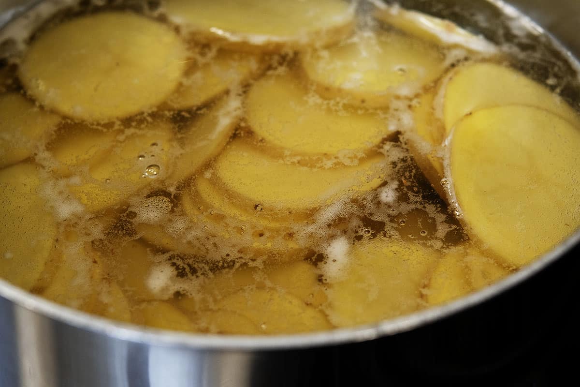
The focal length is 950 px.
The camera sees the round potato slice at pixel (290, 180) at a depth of 13.1 inches.
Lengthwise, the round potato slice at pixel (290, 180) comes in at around 2.2 inches.
